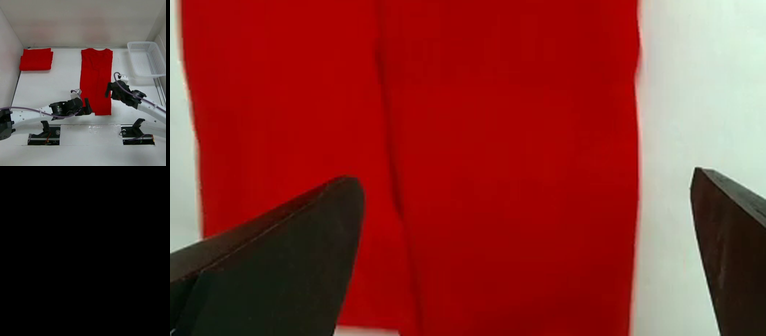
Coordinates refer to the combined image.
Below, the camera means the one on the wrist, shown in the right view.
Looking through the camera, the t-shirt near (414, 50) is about 271 mm away.
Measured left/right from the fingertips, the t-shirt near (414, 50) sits 56 mm to the left.
